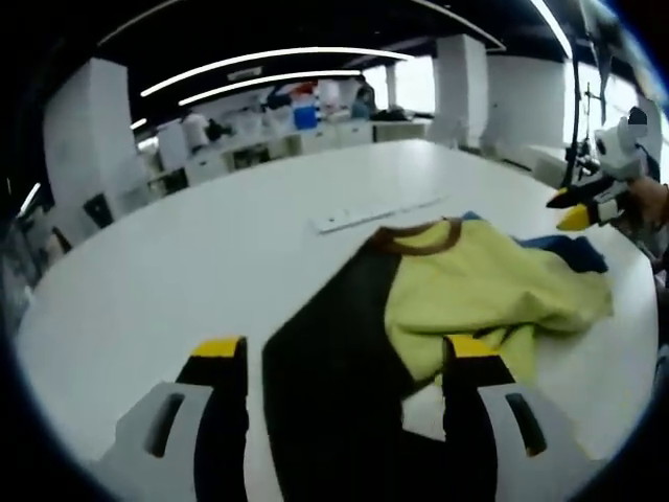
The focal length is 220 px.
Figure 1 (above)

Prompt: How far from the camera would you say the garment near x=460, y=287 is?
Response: 8.1 inches

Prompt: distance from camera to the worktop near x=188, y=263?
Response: 11.5 inches

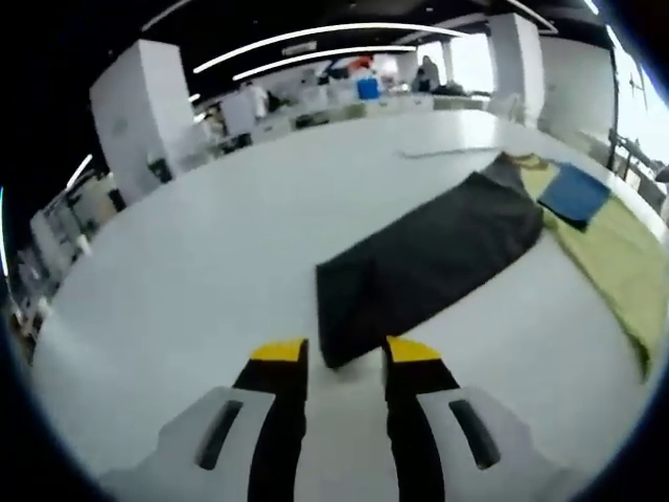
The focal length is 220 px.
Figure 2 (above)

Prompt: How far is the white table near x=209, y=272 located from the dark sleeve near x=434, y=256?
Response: 9.1 inches

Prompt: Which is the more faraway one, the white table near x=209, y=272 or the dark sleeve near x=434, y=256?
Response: the white table

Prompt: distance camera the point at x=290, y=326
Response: 6.0 inches

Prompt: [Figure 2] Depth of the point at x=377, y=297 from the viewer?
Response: 6.2 inches

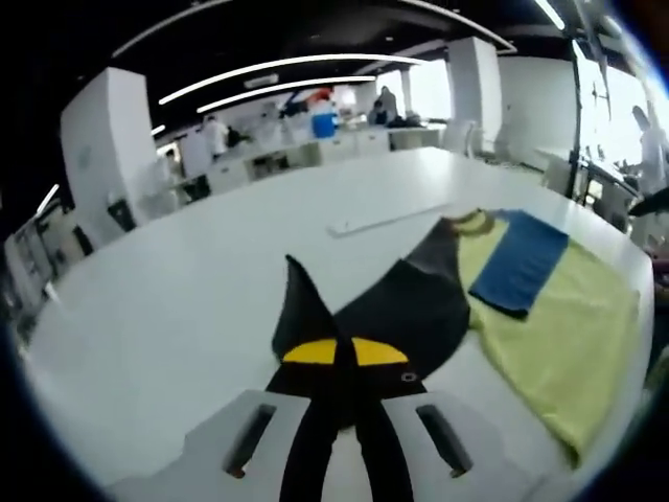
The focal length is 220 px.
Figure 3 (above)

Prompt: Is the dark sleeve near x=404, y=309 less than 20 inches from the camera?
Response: yes

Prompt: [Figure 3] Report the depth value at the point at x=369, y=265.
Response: 12.4 inches

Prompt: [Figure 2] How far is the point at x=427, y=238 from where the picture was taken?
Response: 7.5 inches

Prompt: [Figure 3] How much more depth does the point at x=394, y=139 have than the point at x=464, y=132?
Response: 46.3 inches

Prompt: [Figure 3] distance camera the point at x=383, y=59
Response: 153.7 inches

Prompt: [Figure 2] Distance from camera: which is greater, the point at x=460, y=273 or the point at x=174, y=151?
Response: the point at x=174, y=151

